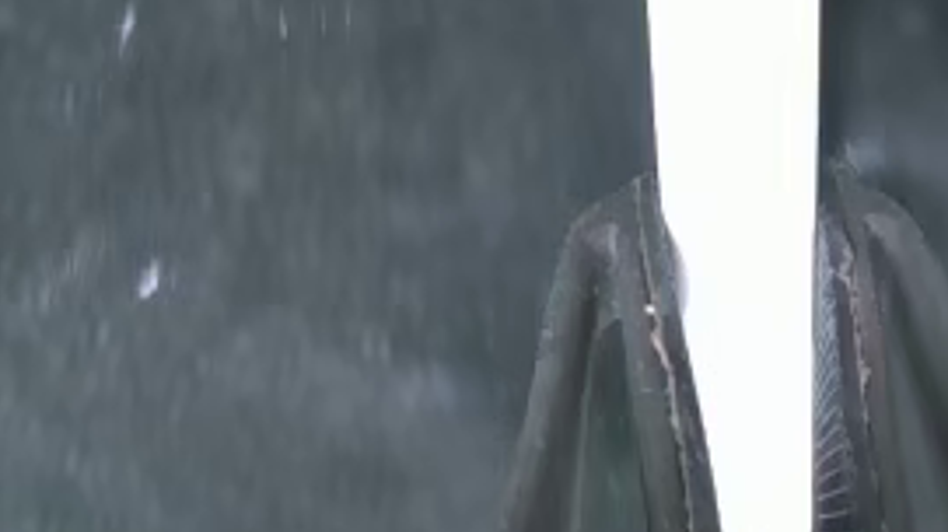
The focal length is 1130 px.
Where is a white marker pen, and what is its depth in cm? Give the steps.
Location: (725, 50)
Opposite edges: (659, 187), (813, 187)
Size in the image = 813 − 659 = 154 px
Physical size ≈ 1.4 cm
Distance from the camera = focal length × physical size / size in the image = 1130 × 1.4 / 154 = 10.3 cm
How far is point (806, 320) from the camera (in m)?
0.111
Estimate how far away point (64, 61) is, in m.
0.114
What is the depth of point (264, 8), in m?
0.113
